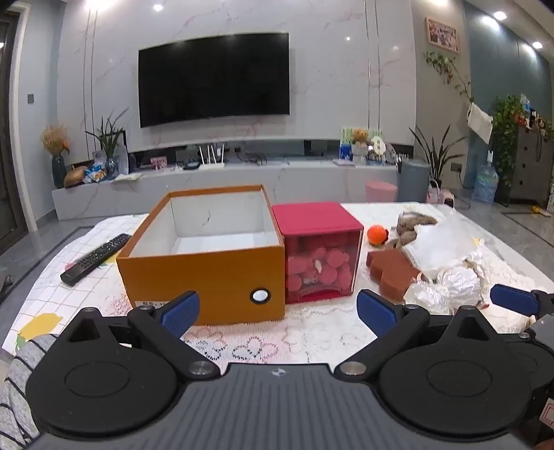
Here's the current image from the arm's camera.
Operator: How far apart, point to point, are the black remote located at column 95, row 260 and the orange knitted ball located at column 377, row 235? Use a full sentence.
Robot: In the real scene, the black remote located at column 95, row 260 and the orange knitted ball located at column 377, row 235 are separated by 61.5cm, point to point.
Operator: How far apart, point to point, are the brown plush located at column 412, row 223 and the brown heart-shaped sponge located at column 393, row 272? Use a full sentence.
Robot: In the real scene, the brown plush located at column 412, row 223 and the brown heart-shaped sponge located at column 393, row 272 are separated by 15.1cm, point to point.
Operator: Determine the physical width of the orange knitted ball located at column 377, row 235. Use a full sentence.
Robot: The span of the orange knitted ball located at column 377, row 235 from edge to edge is 4.8cm.
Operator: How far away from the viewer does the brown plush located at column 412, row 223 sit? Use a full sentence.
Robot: The depth of the brown plush located at column 412, row 223 is 48.1cm.
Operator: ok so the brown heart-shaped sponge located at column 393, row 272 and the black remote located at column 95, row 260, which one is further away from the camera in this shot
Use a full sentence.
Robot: For the brown heart-shaped sponge located at column 393, row 272 versus the black remote located at column 95, row 260, the deeper object is the black remote.
